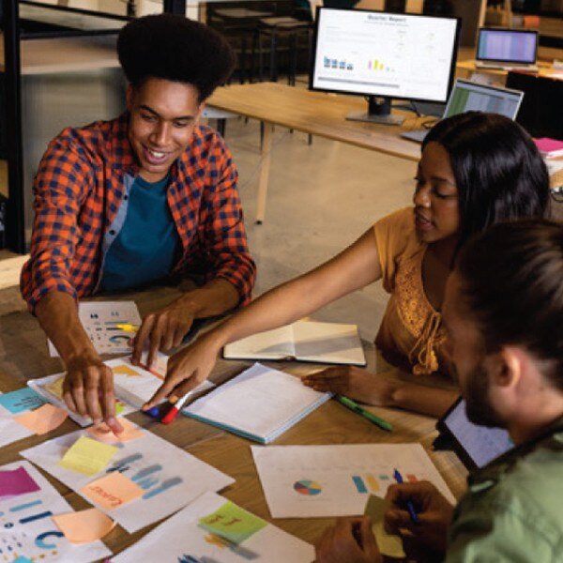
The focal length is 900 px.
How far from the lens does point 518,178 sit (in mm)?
1755

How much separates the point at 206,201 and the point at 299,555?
1124 mm

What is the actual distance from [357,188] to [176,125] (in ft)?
11.9

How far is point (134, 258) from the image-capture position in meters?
2.10

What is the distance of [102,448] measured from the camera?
1396 millimetres

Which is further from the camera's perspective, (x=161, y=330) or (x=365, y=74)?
(x=365, y=74)

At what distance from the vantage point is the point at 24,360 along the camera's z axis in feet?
5.45

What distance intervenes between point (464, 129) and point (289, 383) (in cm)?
60

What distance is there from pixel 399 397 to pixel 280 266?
2641 millimetres

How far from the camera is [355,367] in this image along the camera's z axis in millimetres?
1679

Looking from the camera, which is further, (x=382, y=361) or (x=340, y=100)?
(x=340, y=100)

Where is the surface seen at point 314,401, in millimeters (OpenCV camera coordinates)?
(59, 211, 1590)

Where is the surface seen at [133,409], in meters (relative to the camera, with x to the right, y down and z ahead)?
(-0.25, 0.22, 1.52)

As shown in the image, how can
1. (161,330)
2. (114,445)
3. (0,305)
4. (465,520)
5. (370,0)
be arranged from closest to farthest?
1. (465,520)
2. (114,445)
3. (161,330)
4. (0,305)
5. (370,0)

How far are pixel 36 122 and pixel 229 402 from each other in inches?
113

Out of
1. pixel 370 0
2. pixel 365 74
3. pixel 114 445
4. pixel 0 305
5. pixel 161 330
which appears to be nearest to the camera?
pixel 114 445

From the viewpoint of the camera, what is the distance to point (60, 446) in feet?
4.60

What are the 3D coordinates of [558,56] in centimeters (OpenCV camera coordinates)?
(222, -180, 723)

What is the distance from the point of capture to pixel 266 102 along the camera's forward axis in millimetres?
4270

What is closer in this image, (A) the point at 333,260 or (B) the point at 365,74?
(A) the point at 333,260

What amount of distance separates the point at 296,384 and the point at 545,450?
2.56 ft

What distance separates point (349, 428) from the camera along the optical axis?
1.53 metres

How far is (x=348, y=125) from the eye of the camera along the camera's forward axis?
3.93m
